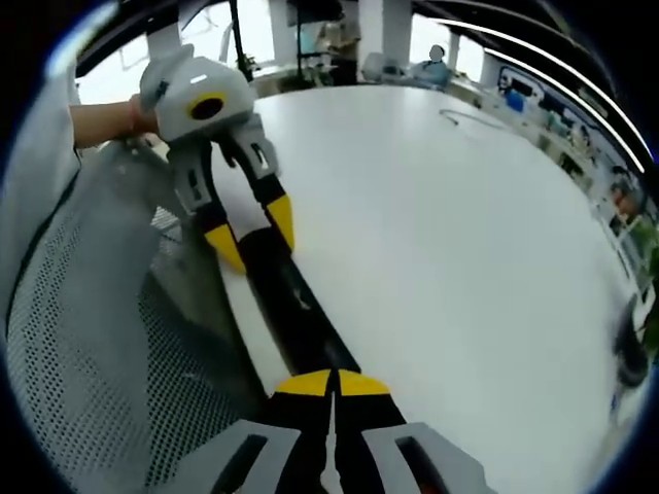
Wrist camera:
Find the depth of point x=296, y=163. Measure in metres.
Approximately 0.280 metres

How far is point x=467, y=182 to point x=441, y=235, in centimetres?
Approximately 14.3 centimetres

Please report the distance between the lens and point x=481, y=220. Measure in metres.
Approximately 0.220 metres

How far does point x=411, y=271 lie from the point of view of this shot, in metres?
Approximately 0.183 metres

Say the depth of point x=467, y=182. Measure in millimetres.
Approximately 264 millimetres

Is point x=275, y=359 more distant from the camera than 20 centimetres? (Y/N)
N

